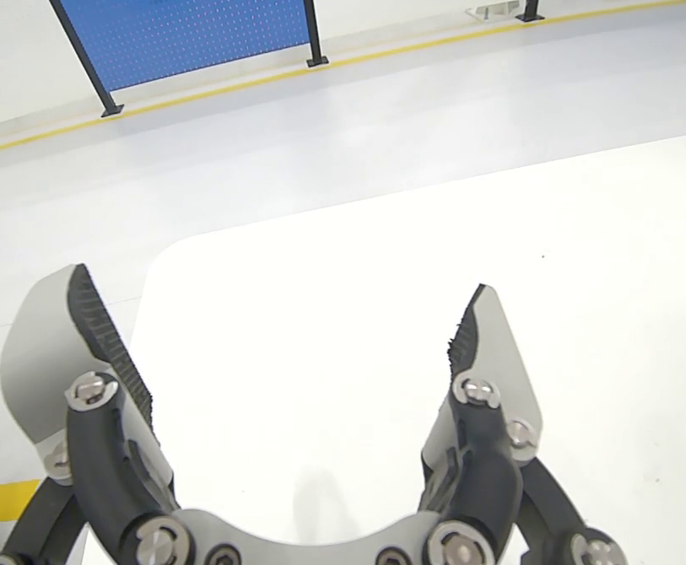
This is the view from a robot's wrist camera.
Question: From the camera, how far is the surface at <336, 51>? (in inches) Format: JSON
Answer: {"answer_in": 106.2}

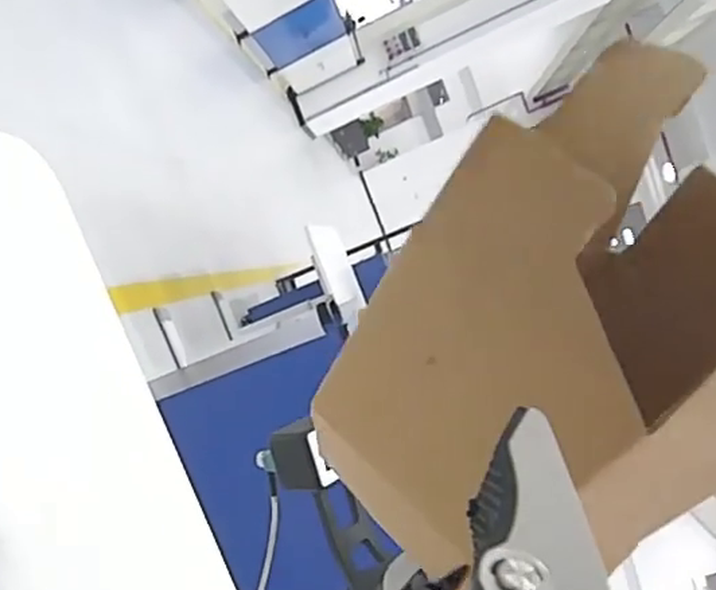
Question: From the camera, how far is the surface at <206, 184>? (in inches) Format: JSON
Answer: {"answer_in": 142.0}

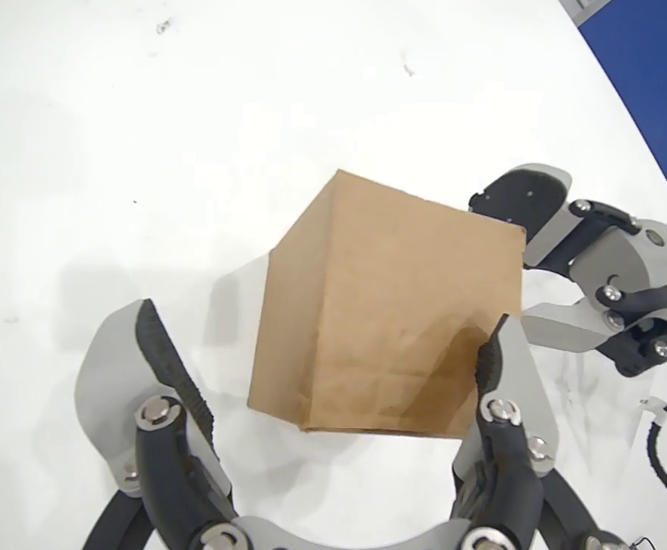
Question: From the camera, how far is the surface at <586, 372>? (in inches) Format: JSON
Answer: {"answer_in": 10.8}

